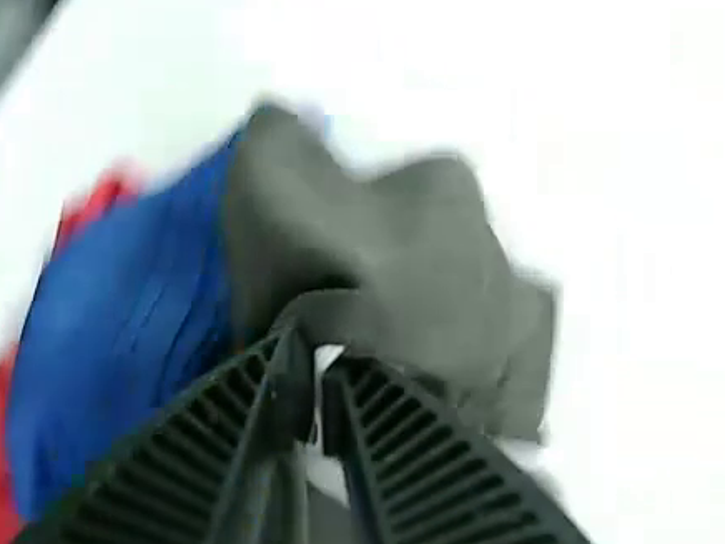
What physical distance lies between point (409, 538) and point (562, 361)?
0.783ft

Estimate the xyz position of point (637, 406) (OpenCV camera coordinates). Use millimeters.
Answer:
(107, 52, 302)

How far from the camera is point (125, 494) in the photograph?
90 mm

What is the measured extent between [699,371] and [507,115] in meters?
0.133

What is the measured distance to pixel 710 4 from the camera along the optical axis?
34.1 centimetres

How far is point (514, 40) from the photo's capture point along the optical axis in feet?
1.151

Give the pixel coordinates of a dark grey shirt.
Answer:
(401, 248)

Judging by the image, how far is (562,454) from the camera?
30.1 centimetres

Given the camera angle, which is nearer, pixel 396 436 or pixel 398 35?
pixel 396 436

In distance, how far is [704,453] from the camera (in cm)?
29.5

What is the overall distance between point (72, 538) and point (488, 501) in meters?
0.047

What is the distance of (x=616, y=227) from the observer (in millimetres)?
322

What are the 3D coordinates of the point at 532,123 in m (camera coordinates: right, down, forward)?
(0.076, -0.066, 0.340)

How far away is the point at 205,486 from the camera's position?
93mm

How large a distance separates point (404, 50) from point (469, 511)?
0.987ft

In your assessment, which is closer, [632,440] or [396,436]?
[396,436]

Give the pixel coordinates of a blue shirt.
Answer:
(118, 315)

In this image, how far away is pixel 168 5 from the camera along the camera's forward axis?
38.5cm
